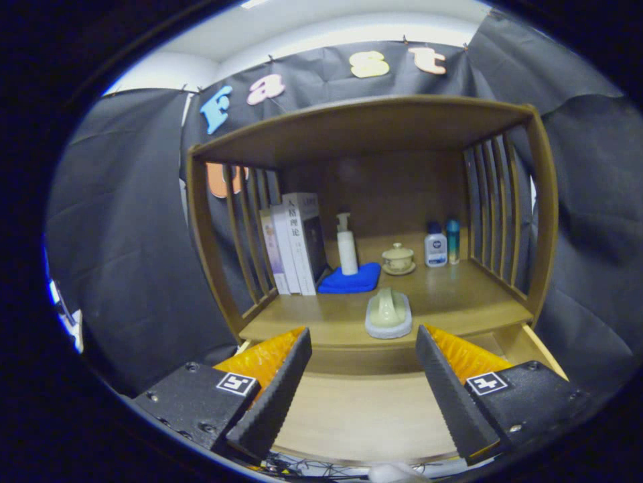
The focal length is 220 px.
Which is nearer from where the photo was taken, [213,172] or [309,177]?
[309,177]

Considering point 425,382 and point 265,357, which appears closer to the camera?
point 265,357

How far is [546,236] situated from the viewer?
0.591 feet

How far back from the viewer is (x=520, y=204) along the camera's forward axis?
2.022 ft

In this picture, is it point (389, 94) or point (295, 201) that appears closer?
point (295, 201)

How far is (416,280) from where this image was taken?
18.20 inches

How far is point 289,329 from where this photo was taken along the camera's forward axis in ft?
1.174

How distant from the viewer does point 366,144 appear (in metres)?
0.446

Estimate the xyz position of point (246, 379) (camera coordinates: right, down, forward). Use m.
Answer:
(-0.038, 0.069, 0.073)

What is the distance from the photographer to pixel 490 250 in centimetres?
38.7

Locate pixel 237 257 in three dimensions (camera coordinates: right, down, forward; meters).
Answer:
(-0.440, 0.093, 1.054)

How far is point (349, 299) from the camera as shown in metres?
0.441

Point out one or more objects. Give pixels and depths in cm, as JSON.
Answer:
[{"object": "brown wooden cabinet", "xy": [368, 127], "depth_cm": 33.9}]

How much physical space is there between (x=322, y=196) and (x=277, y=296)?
1.090 ft

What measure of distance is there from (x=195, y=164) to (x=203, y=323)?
3.685ft

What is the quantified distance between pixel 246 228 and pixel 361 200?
313 millimetres

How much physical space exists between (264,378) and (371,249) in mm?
546

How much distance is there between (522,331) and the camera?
198 millimetres
